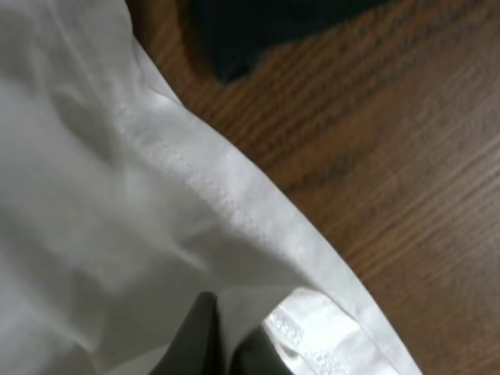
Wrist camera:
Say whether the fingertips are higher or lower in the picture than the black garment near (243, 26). The fingertips are lower in the picture.
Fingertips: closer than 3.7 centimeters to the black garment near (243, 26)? No.
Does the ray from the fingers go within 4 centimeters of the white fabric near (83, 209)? No.
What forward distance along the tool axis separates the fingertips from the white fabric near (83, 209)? Roughly 0.040 meters ahead of the tips.
